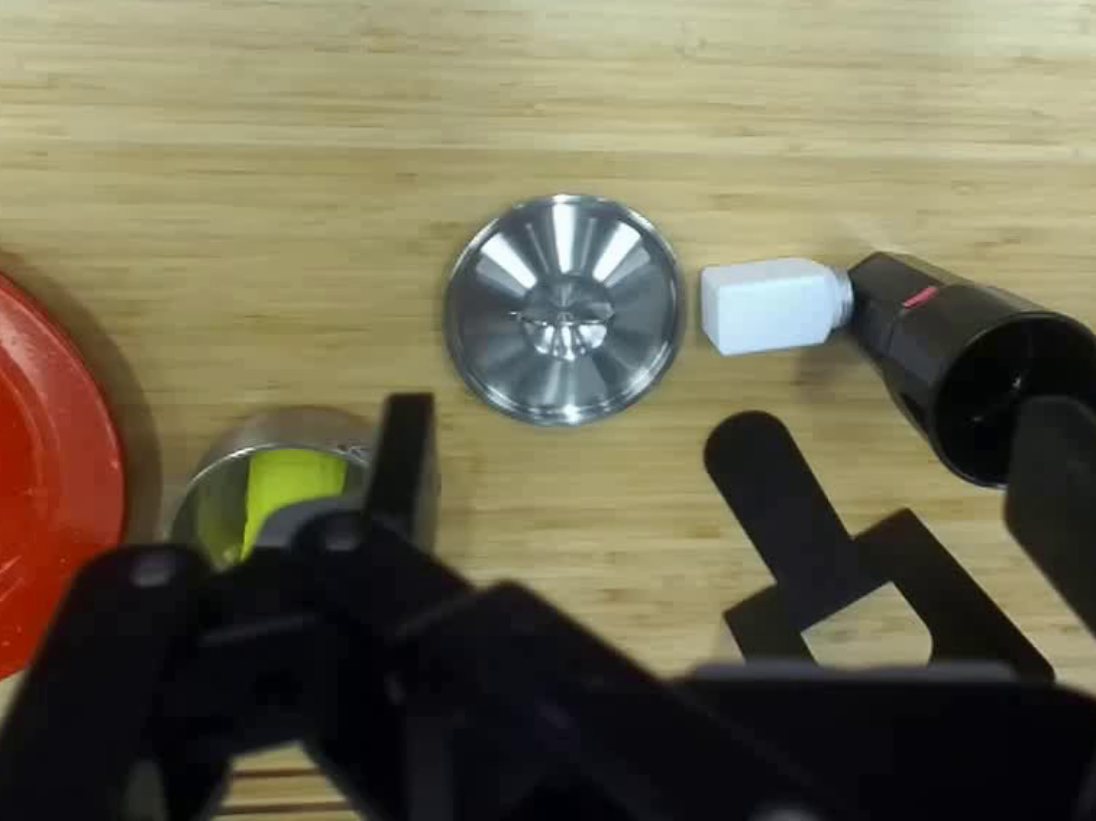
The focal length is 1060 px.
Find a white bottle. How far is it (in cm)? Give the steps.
Pixel: (770, 303)
Endpoints: (701, 313), (853, 297)
Size in the image = sqrt((853 - 701)^2 + (313 - 297)^2) = 153 px
Actual size: about 7.2 cm
Depth = focal length * actual size / size in the image = 1060 * 7.2 / 153 = 49.9 cm
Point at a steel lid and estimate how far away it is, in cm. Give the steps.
Pixel: (563, 310)
Endpoints: (443, 311), (684, 311)
Size in the image = 684 - 443 = 241 px
Actual size: about 11.8 cm
Depth = focal length * actual size / size in the image = 1060 * 11.8 / 241 = 51.9 cm
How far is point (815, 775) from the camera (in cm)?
8.1
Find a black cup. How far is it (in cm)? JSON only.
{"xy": [938, 342], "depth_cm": 43.7}
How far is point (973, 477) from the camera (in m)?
0.441
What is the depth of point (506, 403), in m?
0.529
